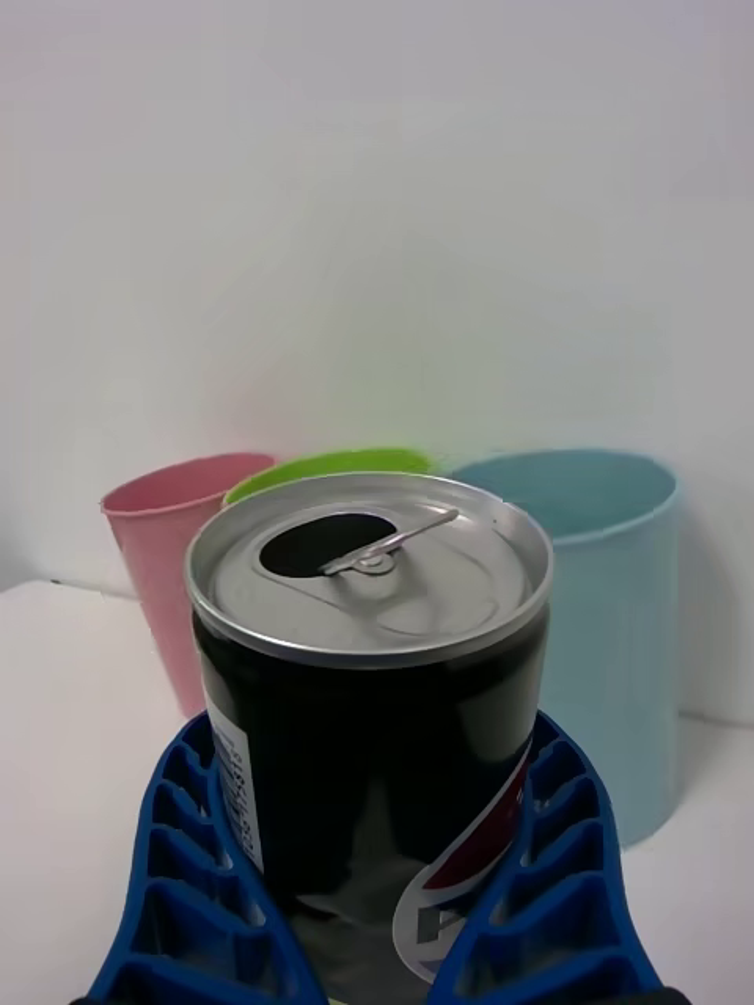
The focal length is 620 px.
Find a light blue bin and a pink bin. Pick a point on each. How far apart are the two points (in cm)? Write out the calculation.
Light blue bin: pixel (611, 647), depth ≈ 33.4 cm
Pink bin: pixel (153, 525), depth ≈ 50.0 cm
Offset in the image plane ≈ 31.3 cm
Depth offset = 50.0 - 33.4 = 16.6 cm
Distance = √(offset in the image plane² + depth offset²) = √(31.3² + 16.6²) = 35.4 cm
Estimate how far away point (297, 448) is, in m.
0.60
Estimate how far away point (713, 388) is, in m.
0.39
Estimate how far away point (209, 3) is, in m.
0.47
